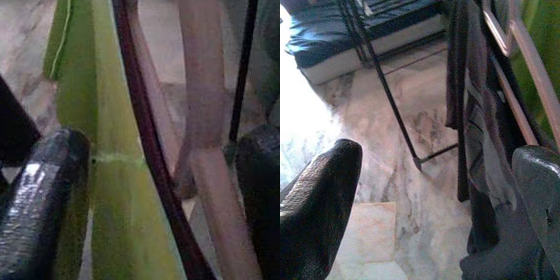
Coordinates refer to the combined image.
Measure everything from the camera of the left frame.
Question: How far back from point (36, 204) is point (174, 162) along the optical axis, in cm? Digits only.
Answer: 2.9

Question: Need depth of point (246, 55) from the camera. Use cm. Digits only.
Answer: 81.7

Question: how far away is point (117, 23) from point (246, 55)
Use cm. Digits only.
Answer: 74.8

Question: For point (19, 56) and point (117, 23), how much farther from the camera is the first, in cm? Digits only.
Answer: 104.3

